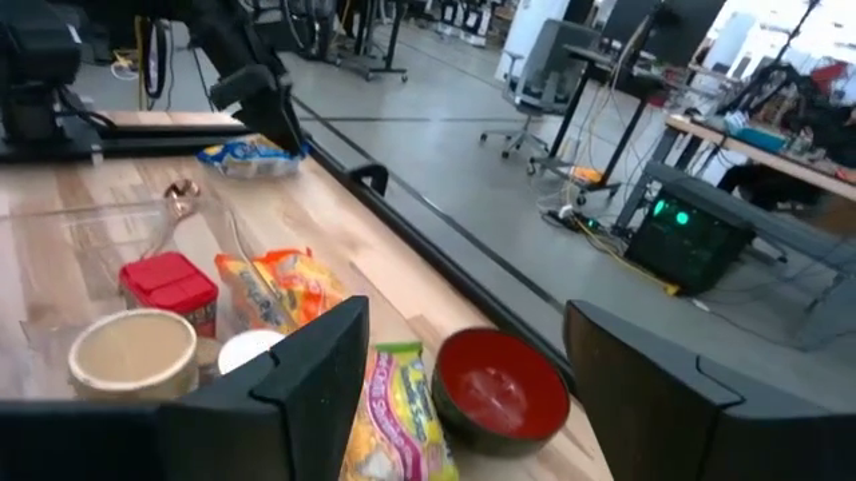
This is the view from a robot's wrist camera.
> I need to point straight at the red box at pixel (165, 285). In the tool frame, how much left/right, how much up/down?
left 20.6 cm; down 8.7 cm
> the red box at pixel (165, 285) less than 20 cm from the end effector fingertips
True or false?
false
